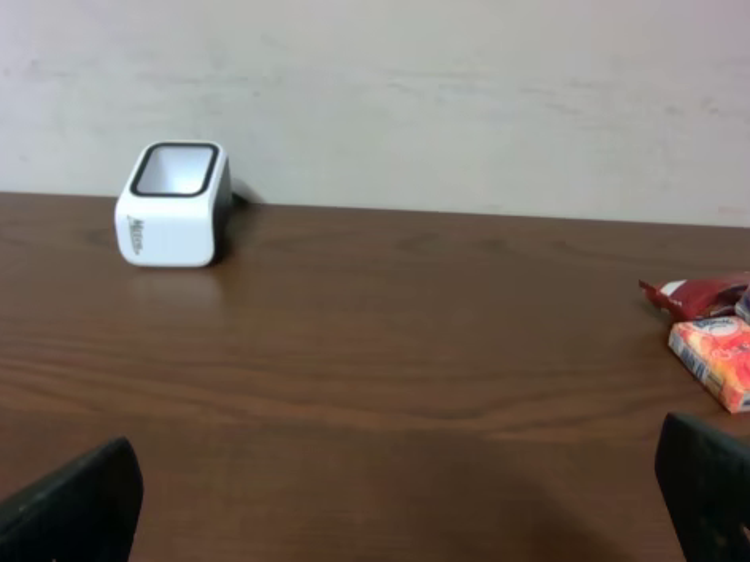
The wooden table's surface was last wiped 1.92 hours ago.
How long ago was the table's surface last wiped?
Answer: It was last wiped 1.92 hours ago.
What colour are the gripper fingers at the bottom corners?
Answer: The gripper fingers are black.
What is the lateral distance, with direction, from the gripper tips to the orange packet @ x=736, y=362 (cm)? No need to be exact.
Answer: 24 cm right
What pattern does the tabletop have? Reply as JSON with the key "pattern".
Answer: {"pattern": "wood grain"}
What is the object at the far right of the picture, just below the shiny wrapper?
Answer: a small printed box
